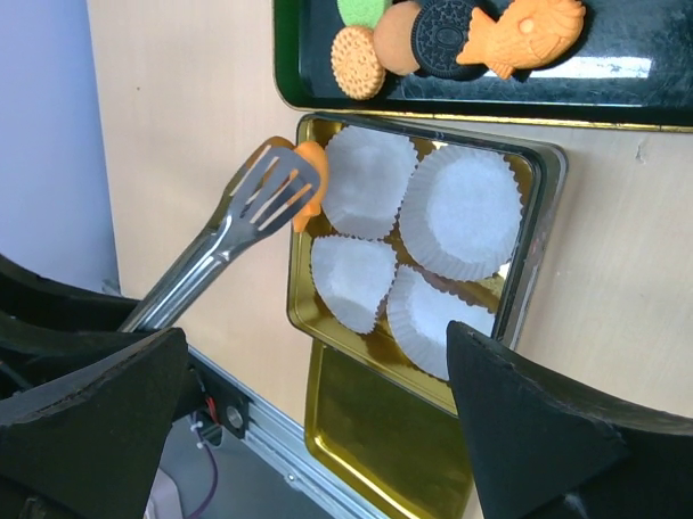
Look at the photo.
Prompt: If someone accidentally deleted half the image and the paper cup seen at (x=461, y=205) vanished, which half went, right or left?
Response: Right.

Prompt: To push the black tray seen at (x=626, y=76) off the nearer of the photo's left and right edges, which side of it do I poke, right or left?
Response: Left.

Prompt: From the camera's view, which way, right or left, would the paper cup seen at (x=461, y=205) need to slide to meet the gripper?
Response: Left.

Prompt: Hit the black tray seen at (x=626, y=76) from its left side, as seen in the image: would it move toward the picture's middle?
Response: No.

